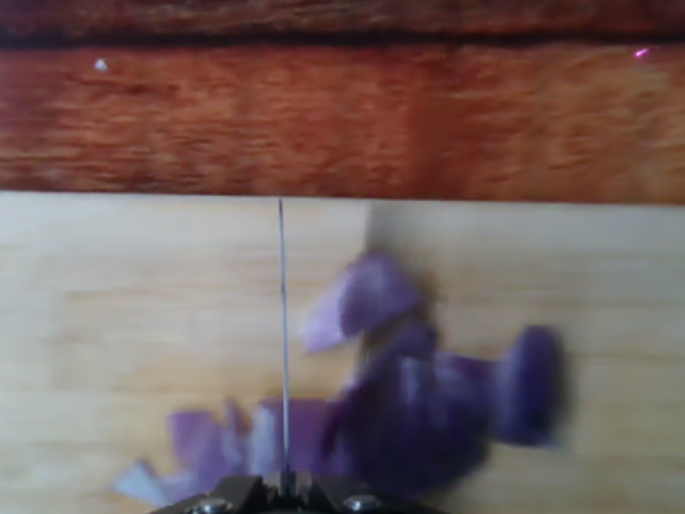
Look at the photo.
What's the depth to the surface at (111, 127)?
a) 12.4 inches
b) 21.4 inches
a
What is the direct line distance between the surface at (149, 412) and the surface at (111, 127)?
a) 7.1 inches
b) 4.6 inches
b
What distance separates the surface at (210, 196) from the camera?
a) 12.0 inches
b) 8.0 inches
a
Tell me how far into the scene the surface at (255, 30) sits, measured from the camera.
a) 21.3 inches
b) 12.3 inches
b
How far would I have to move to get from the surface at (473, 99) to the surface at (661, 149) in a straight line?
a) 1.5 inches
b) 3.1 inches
b
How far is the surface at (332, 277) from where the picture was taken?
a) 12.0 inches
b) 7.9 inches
a
